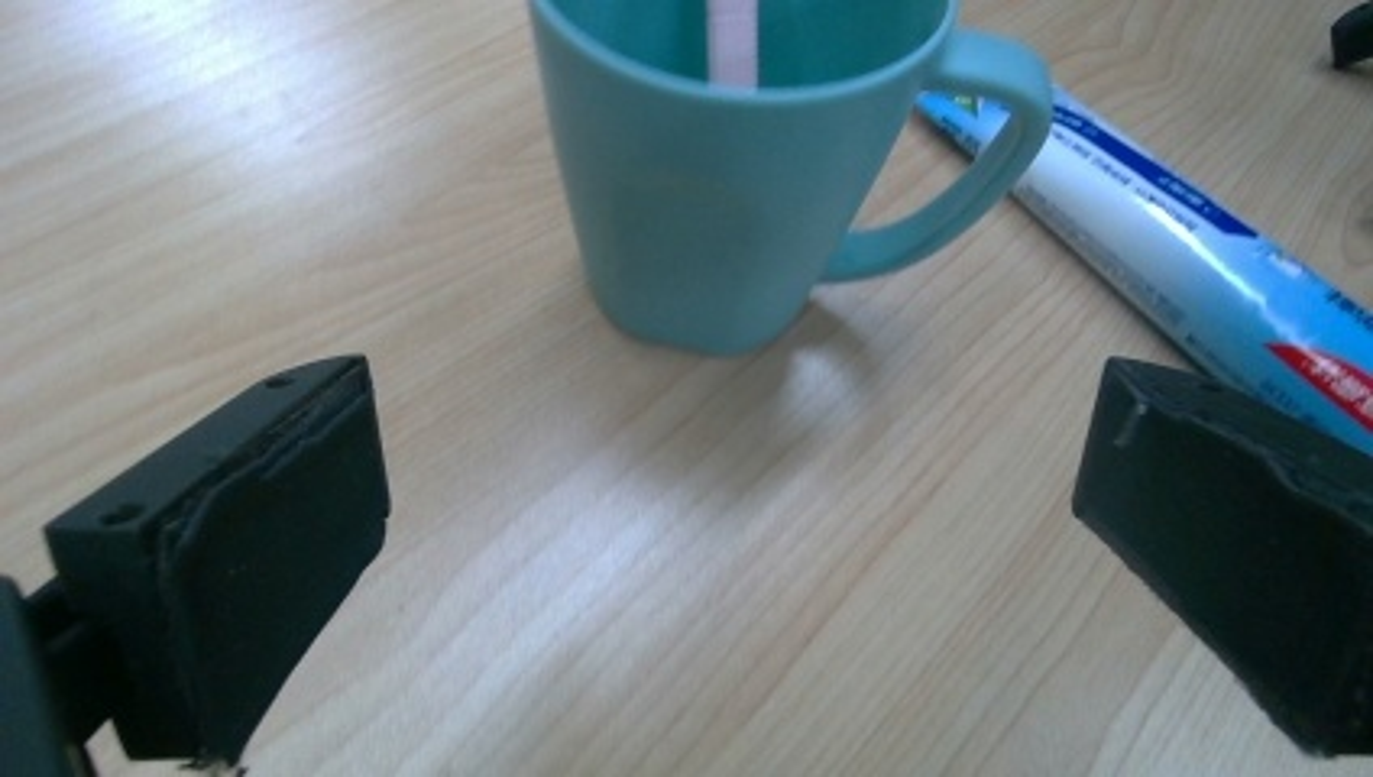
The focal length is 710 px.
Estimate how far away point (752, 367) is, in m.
0.212
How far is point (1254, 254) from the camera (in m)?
0.206
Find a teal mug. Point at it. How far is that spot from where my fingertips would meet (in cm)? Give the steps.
Where the fingertips would meet: at (749, 401), depth ≈ 11.2 cm
Teal mug: at (736, 166), depth ≈ 13.5 cm
Forward = object depth - fingertip depth = 13.5 - 11.2 = 2.3 cm
Right of the fingertips ≈ 0.0 cm
Down from the fingertips ≈ -4.5 cm
Straight-line distance = sqrt(forward^2 + right^2 + down^2) = sqrt(2.3^2 + 0.0^2 + (-4.5)^2) = 5.1 cm
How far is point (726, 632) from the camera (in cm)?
17.5
